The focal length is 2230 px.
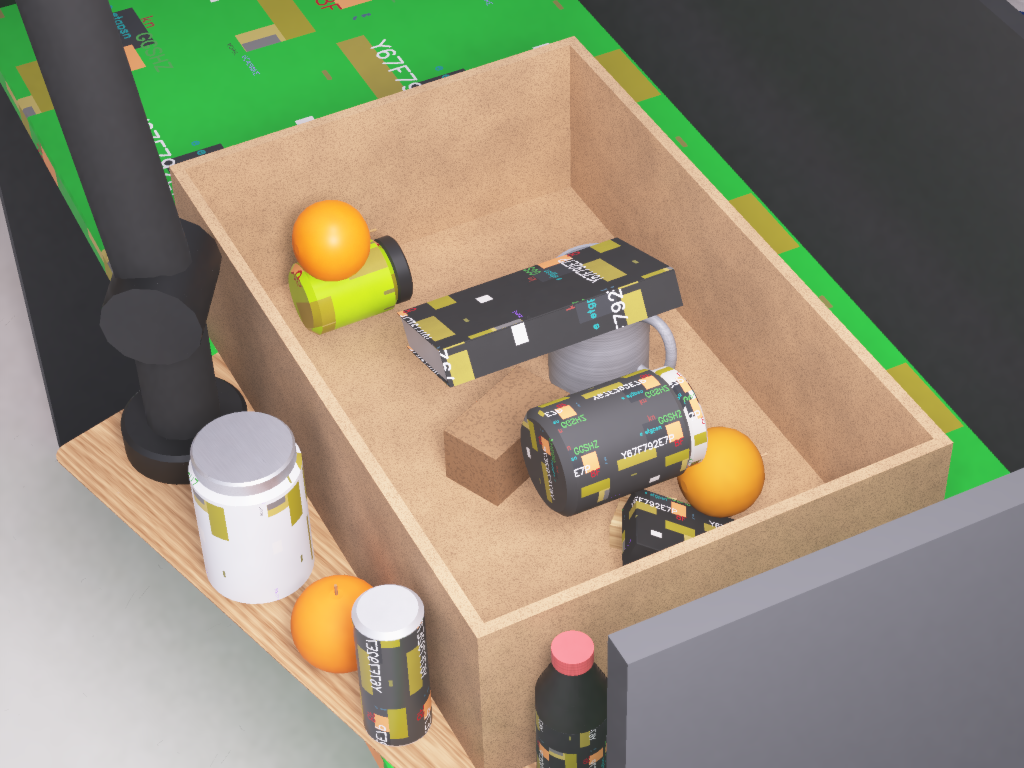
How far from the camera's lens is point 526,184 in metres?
2.143

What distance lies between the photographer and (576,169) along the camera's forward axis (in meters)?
2.144

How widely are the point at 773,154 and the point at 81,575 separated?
101.8 centimetres

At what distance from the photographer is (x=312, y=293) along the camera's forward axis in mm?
1980

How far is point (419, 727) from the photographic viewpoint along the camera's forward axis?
1687 mm

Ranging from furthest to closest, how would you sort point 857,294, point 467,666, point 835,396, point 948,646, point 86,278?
point 86,278, point 857,294, point 835,396, point 467,666, point 948,646

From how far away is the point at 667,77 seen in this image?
2483 mm

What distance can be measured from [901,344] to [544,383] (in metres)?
0.462

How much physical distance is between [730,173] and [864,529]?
1.930 ft

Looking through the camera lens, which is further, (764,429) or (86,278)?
(86,278)

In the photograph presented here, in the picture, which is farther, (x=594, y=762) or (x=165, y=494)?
(x=165, y=494)

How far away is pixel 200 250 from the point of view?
1808mm

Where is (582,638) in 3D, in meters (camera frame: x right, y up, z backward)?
(0.049, -0.178, -1.565)

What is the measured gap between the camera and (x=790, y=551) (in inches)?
65.62

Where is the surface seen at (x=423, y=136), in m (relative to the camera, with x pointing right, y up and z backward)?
(-0.081, 0.226, -2.043)

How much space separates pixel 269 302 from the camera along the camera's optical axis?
1809 mm

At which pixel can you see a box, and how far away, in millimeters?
[495, 436], 1847 millimeters

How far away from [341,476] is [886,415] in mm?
428
